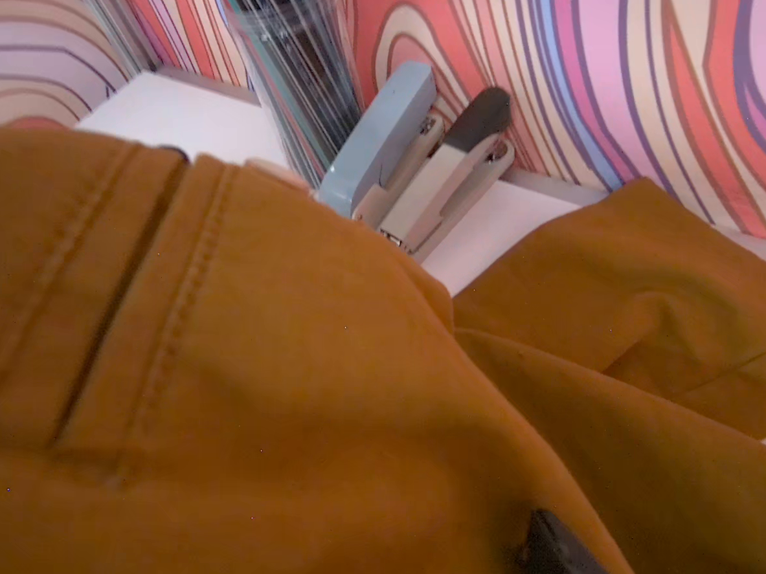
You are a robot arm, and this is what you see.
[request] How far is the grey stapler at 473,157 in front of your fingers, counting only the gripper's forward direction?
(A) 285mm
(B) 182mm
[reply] A
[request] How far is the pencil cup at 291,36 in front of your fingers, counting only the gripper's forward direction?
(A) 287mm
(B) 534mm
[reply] A
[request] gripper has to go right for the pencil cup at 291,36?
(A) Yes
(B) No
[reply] B
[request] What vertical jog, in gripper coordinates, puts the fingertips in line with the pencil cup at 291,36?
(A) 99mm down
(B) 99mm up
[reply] B
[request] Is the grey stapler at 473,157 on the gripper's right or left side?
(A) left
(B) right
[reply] B
